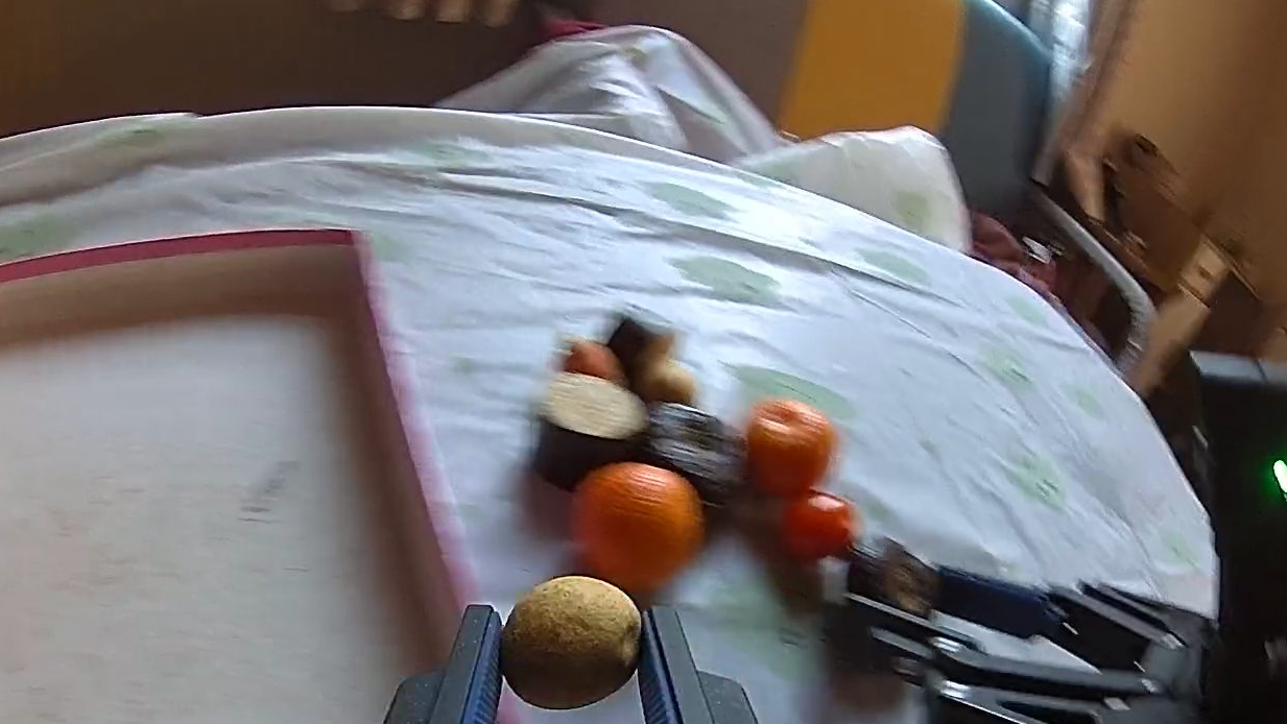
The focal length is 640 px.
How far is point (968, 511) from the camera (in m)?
0.273
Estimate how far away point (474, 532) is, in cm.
20.3
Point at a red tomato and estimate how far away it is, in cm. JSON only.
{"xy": [817, 523], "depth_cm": 21.5}
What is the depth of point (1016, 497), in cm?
29.3
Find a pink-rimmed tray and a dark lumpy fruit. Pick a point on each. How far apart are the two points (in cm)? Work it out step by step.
Pink-rimmed tray: pixel (156, 527), depth: about 16.8 cm
Dark lumpy fruit: pixel (689, 442), depth: about 22.3 cm
Gap across the image: about 17.2 cm
Depth gap = 22.3 - 16.8 = 5.5 cm
Distance = sqrt(gap across the image^2 + depth gap^2) = sqrt(17.2^2 + 5.5^2) = 18.1 cm
